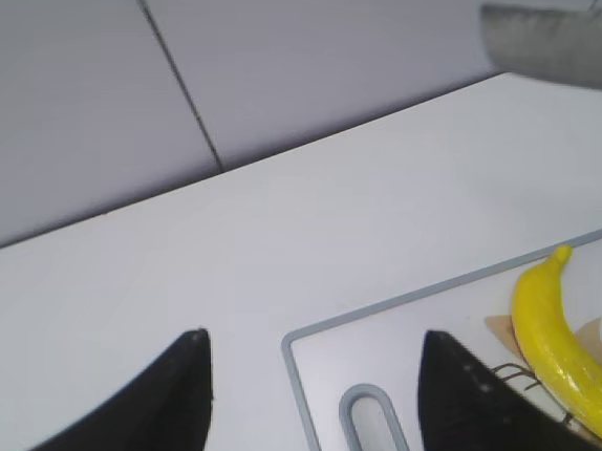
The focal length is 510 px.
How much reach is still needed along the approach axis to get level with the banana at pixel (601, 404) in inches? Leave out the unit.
6.8
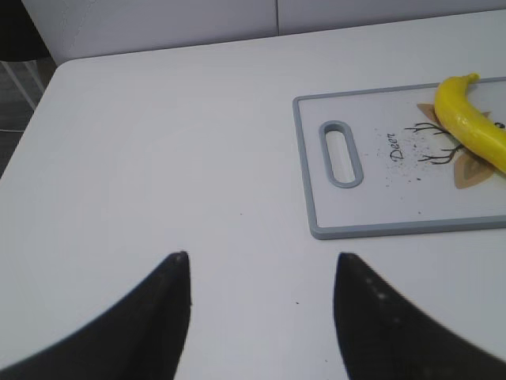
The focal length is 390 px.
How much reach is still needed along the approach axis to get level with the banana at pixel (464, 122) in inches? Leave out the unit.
13.0
